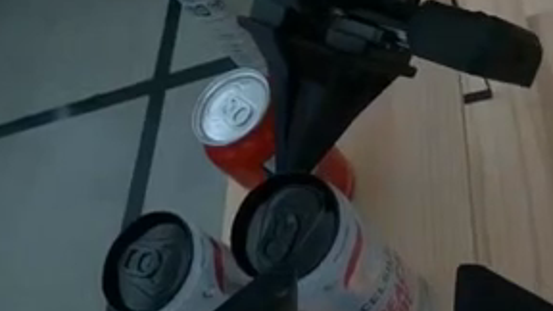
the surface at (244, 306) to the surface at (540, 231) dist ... 48.7 cm
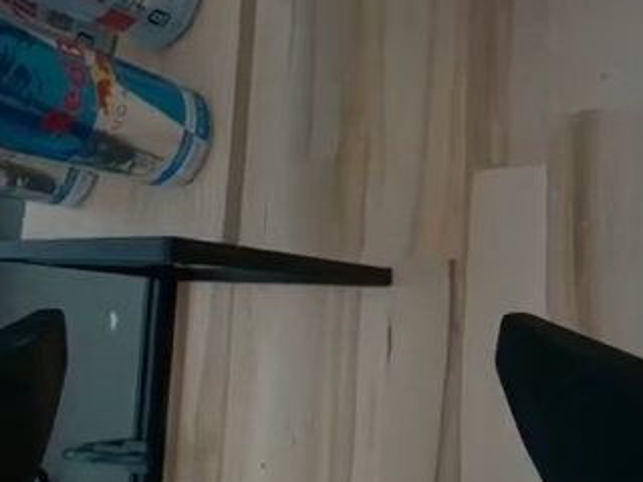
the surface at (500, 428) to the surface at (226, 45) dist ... 24.3 cm
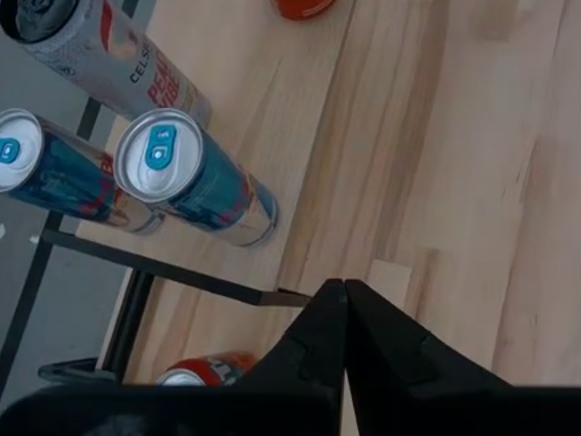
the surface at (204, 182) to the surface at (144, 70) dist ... 11.4 cm
